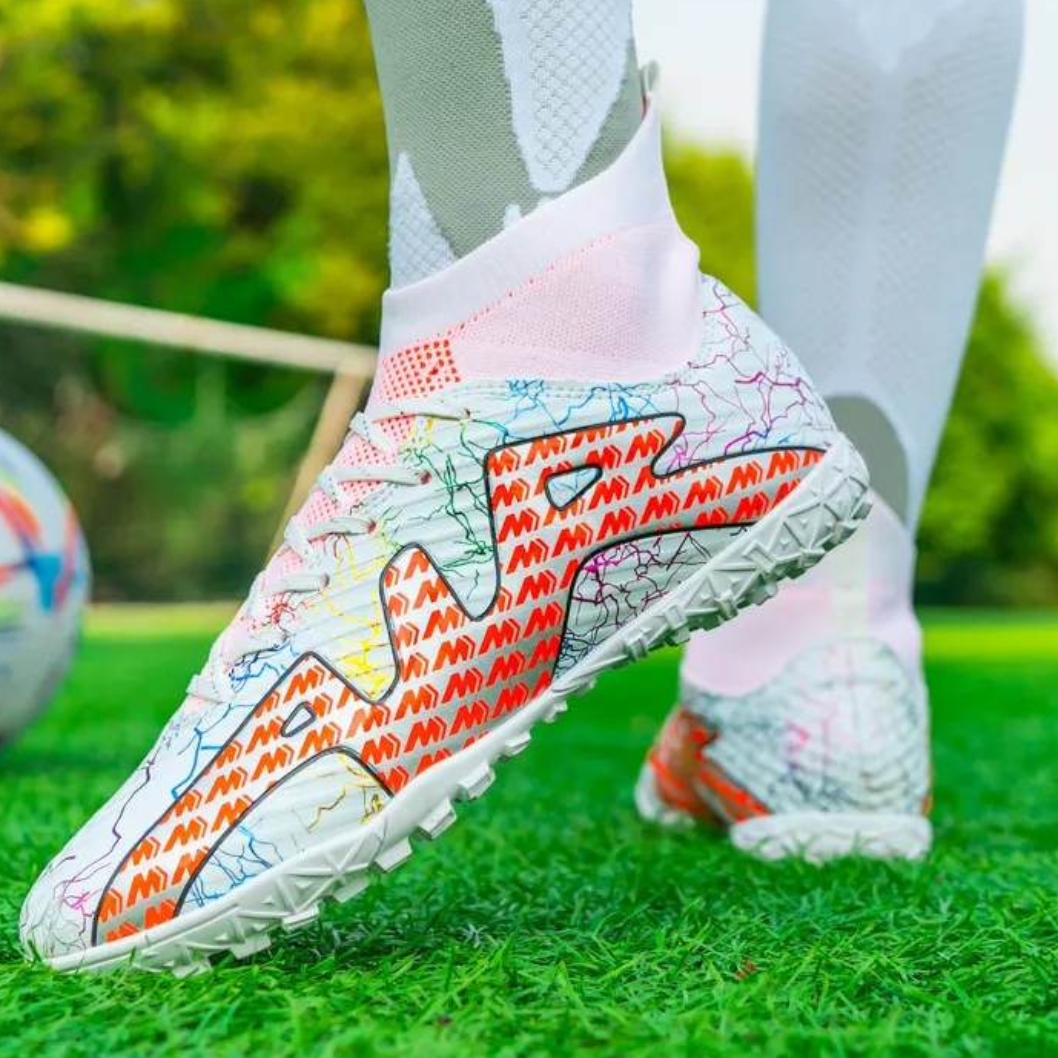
the shoe sole seen at 476,762 length estimate (inches):
10.0
approx. length of the white soccer shoe seen at 464,575 (inches):
10.3
the white soccer shoe seen at 464,575 width across (inches):
3.7
